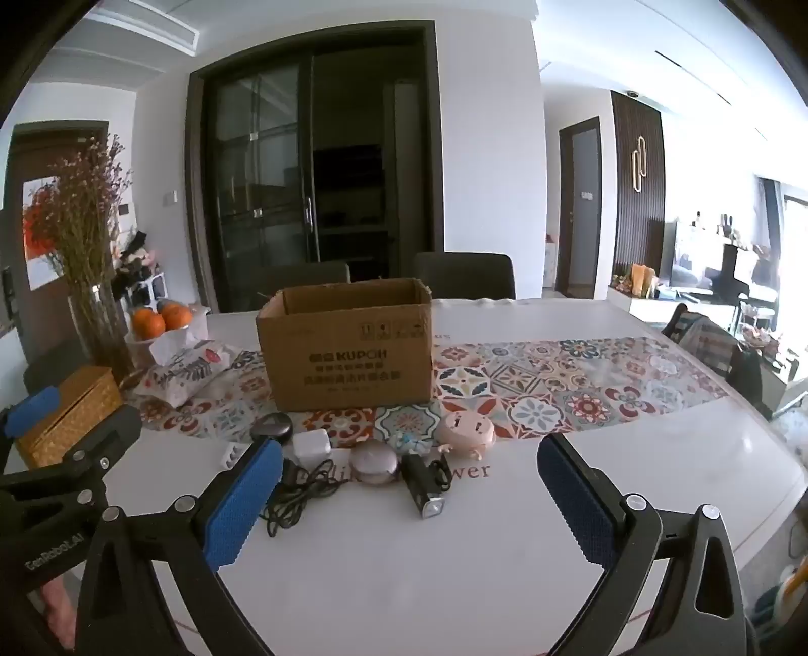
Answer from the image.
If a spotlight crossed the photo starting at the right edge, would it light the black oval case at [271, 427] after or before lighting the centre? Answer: After.
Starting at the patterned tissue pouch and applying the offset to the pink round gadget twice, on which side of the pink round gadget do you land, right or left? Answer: Right.
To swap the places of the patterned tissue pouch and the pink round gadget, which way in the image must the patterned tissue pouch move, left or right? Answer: Right.
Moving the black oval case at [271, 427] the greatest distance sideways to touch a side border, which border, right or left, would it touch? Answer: Right.
